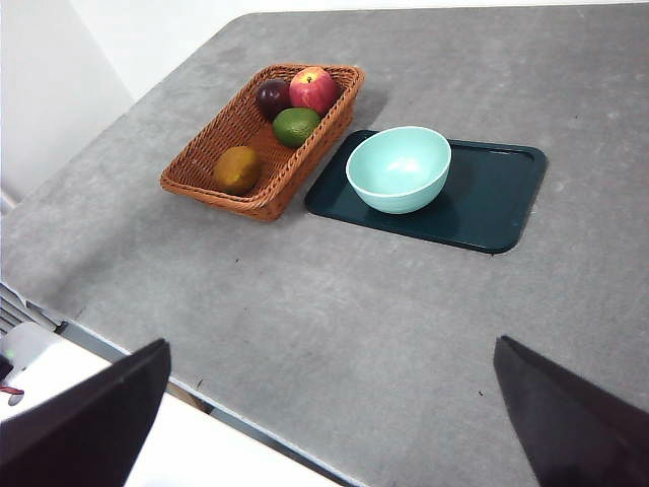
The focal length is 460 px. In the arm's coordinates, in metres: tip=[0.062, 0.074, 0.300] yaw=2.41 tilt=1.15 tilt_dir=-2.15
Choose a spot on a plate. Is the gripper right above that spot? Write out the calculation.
Plate: pixel (488, 198)
Going straight down, the gripper lands: below the image
Offset right in the image ≈ 0.097 m
Offset up in the image ≈ 0.335 m
Image right, in the arm's axes = (cos(yaw), sin(yaw)) = (cos(2.41), sin(2.41)) = (-0.744, 0.668)
Image up, in the arm's axes = (-sin(yaw), cos(yaw)) = (-0.668, -0.744)
Move = offset right × image right + offset up × image up = 0.097 × (-0.744, 0.668) + 0.335 × (-0.668, -0.744) = (-0.296, -0.184) m
Target = tip + move = (0.062, 0.074) + (-0.296, -0.184) = (-0.234, -0.110) m
Length of the move = √((-0.296)² + (-0.184)²) = 0.349 m
Lined up (within 0.02 m)? 0.349 ≥ 0.02, so no
